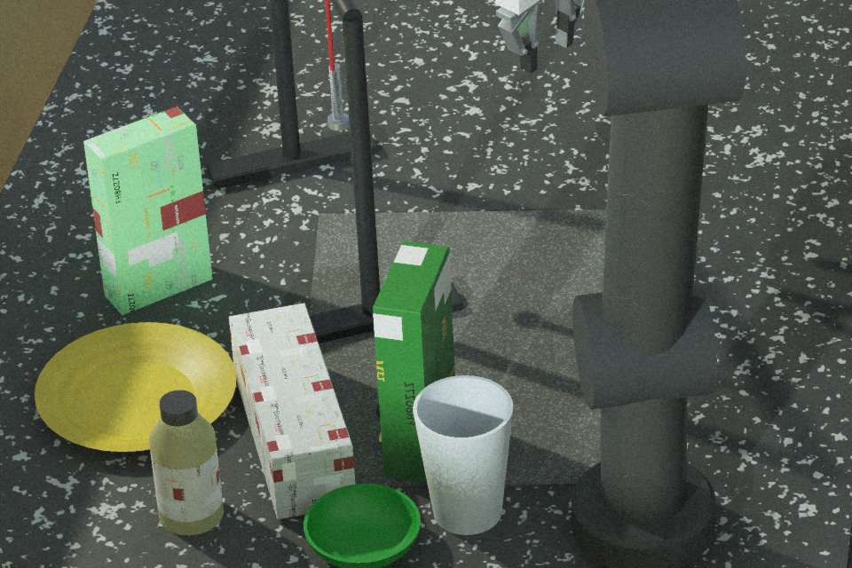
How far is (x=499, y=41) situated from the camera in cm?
301.5

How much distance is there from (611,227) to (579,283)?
499mm

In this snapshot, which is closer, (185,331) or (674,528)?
(674,528)

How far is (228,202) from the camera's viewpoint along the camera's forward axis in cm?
281.6

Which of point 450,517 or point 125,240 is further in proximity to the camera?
point 125,240

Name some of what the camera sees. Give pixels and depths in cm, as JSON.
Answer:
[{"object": "box", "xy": [149, 209], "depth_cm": 264.0}]

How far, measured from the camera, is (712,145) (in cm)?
285.8

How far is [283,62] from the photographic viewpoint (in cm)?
277.7

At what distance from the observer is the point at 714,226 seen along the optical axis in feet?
9.039

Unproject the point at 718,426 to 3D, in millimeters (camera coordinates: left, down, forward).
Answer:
(-247, 120, 2534)

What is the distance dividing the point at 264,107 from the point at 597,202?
1.193 ft

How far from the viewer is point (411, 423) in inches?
96.53

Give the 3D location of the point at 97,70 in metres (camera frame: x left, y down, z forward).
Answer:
(0.329, -0.214, 3.003)

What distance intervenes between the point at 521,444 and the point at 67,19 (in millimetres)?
1097

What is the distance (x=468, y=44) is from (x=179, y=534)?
0.754m

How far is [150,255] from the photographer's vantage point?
8.752 ft

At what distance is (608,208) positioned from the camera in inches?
86.27
